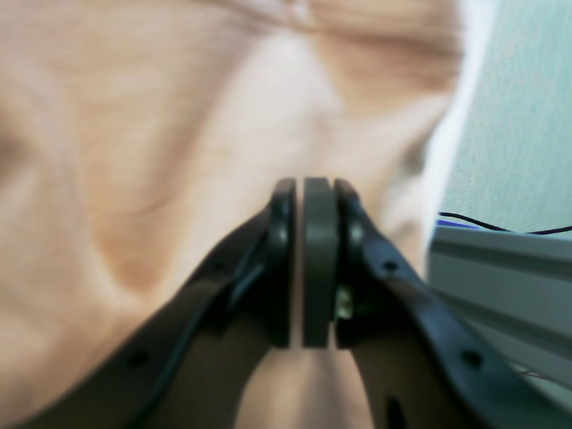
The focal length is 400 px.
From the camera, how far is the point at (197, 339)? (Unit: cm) 6.7 cm
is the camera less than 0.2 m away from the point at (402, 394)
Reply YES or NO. YES
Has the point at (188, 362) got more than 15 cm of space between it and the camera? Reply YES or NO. NO
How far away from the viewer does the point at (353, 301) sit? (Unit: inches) 3.7 in
